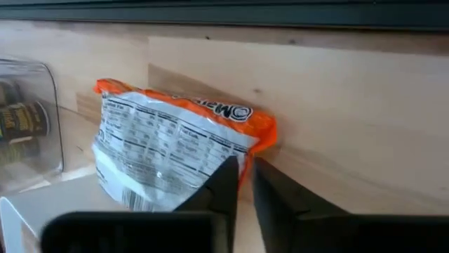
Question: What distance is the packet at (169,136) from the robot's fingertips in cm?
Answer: 5.2 cm

